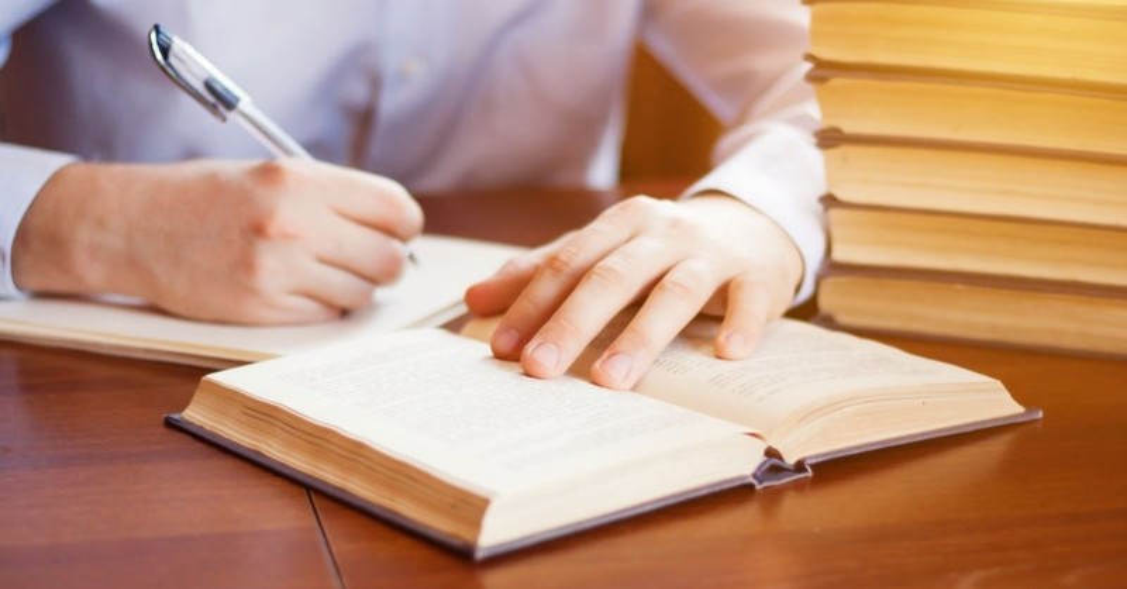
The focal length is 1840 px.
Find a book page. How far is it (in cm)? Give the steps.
Pixel: (471, 410)
Edges: (209, 376), (758, 457)
Apparent span = sqrt((758 - 209)^2 + (457 - 376)^2) = 555 px
True span: about 17.0 cm
Distance from the camera = focal length * true span / apparent span = 1840 * 17.0 / 555 = 56.4 cm
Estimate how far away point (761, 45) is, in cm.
100.1
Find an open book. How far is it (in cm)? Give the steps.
Pixel: (569, 431)
Edges: (175, 424), (1034, 410)
Apparent span = sqrt((1034 - 175)^2 + (424 - 410)^2) = 859 px
True span: about 26.5 cm
Distance from the camera = focal length * true span / apparent span = 1840 * 26.5 / 859 = 56.8 cm
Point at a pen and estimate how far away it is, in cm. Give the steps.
Pixel: (220, 95)
Edges: (150, 35), (417, 261)
Apparent span = sqrt((417 - 150)^2 + (261 - 35)^2) = 350 px
True span: about 13.8 cm
Distance from the camera = focal length * true span / apparent span = 1840 * 13.8 / 350 = 72.5 cm
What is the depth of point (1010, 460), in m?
0.59
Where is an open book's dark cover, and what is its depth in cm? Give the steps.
Pixel: (757, 479)
Edges: (172, 423), (1038, 416)
Apparent span = sqrt((1038 - 172)^2 + (423 - 416)^2) = 866 px
True span: about 26.6 cm
Distance from the camera = focal length * true span / apparent span = 1840 * 26.6 / 866 = 56.5 cm
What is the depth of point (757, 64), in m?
1.00
